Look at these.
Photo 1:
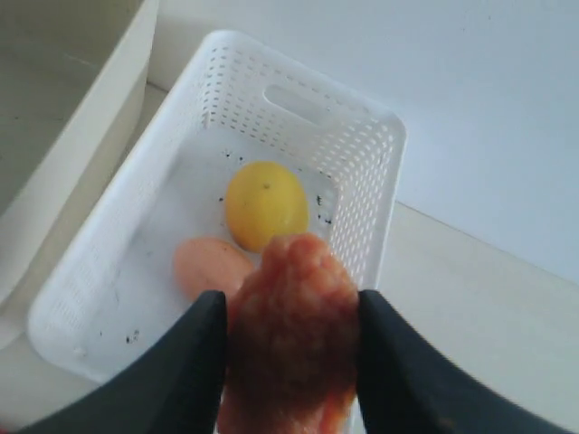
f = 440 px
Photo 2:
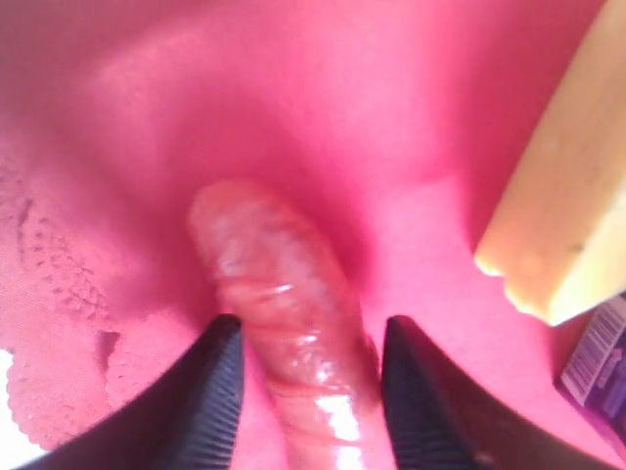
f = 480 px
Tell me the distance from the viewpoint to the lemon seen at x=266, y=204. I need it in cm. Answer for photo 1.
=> approximately 27.9 cm
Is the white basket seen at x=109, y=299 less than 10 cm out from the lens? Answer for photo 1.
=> no
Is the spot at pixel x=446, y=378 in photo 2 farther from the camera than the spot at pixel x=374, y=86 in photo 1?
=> no
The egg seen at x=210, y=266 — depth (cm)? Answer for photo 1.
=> approximately 26.5 cm
